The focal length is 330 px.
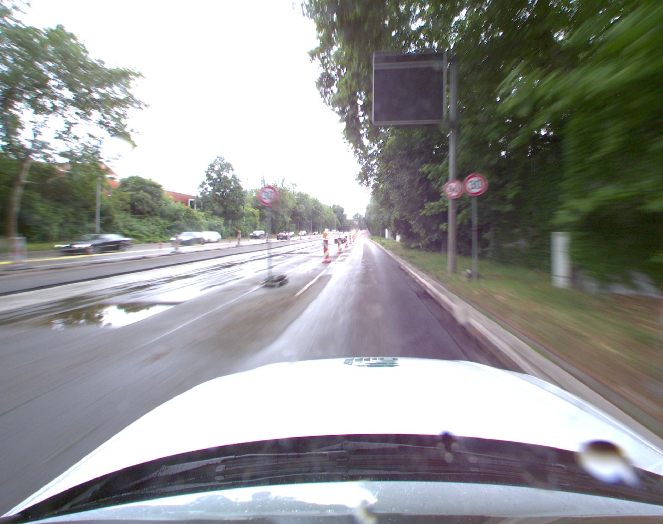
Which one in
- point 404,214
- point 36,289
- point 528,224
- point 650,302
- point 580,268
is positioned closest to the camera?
point 650,302

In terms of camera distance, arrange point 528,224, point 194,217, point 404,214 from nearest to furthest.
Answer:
point 528,224 → point 404,214 → point 194,217

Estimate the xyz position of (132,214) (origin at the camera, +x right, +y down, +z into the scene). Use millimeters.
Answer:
(-25194, -6186, 45449)

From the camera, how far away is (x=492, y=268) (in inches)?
422

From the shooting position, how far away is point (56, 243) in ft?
95.3

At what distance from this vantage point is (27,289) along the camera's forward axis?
10086mm

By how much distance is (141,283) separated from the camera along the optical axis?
446 inches

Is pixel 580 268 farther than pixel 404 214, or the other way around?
pixel 404 214

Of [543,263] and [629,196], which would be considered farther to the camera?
[543,263]

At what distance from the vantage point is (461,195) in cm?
1049

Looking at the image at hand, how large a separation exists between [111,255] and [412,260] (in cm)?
1881

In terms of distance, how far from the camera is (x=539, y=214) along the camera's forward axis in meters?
10.8

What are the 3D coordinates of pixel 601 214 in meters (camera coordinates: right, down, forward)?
(6.19, -1.04, 6.97)

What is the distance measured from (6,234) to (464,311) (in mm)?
33403

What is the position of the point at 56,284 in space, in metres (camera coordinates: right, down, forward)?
(-8.00, 0.59, 10.86)

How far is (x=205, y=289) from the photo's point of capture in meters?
9.83

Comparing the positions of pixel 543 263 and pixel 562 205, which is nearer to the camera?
pixel 562 205

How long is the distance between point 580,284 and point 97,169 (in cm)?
3337

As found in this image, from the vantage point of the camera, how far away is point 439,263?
13.6 m

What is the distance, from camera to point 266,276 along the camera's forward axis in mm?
12518

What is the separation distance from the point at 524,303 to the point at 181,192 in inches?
2782

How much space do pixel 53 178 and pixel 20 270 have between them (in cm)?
1985

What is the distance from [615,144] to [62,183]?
3783 centimetres
